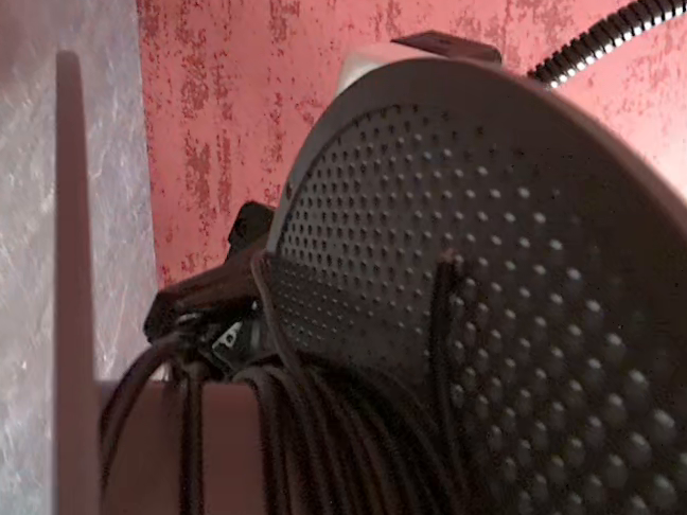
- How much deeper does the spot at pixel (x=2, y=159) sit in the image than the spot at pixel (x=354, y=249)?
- About 16.9 cm further away.
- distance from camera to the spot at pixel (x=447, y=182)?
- The depth is 12.9 cm.
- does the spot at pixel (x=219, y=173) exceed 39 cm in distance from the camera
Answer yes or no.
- yes
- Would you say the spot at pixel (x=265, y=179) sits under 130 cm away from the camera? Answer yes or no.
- yes
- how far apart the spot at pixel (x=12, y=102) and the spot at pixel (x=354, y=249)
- ~24.9 cm
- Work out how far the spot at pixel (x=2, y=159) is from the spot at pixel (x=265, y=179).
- It comes to 35.8 cm.
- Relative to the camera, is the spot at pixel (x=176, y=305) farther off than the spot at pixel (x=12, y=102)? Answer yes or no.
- no
